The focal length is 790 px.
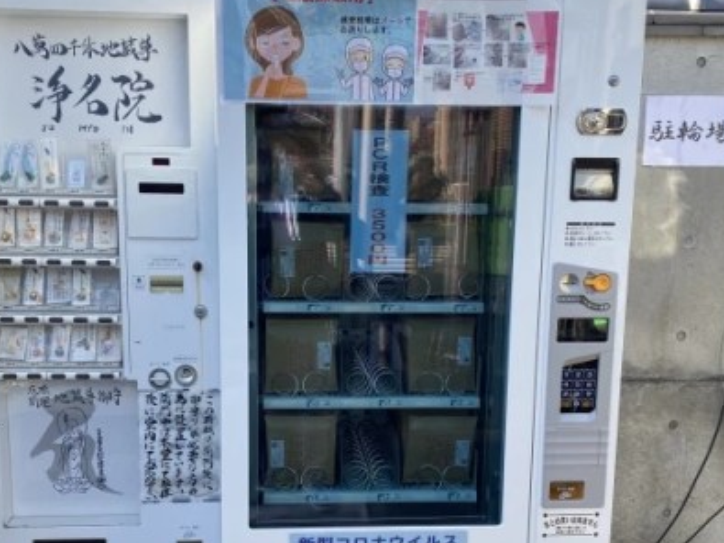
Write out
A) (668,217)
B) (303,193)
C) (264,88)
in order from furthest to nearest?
(668,217)
(303,193)
(264,88)

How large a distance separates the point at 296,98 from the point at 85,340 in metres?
1.12

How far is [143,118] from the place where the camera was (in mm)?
2542

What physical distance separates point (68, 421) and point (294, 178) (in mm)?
1134

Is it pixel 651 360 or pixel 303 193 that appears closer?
pixel 303 193

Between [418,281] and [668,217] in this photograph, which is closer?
[418,281]

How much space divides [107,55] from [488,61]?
4.03ft

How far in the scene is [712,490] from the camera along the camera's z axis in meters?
3.29

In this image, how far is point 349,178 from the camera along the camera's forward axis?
2.37 metres

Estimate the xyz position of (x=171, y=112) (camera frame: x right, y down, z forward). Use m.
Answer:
(-0.61, -0.51, 2.55)

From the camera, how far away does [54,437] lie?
258 cm

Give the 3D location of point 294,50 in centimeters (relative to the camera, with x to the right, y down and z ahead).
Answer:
(-17, -54, 200)

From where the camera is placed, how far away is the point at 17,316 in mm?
2448

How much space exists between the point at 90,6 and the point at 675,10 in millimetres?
2192

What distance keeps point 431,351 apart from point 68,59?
1465 millimetres

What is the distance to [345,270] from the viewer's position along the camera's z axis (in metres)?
2.43

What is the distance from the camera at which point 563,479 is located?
2.19m

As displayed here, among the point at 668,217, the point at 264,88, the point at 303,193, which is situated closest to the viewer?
the point at 264,88

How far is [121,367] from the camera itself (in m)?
2.52

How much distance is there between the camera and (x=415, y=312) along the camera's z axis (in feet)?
7.72

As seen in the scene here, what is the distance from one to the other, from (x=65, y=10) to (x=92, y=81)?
0.71ft

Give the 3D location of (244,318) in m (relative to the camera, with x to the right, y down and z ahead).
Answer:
(-0.31, 0.12, 2.05)

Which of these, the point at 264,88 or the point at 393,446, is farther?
the point at 393,446
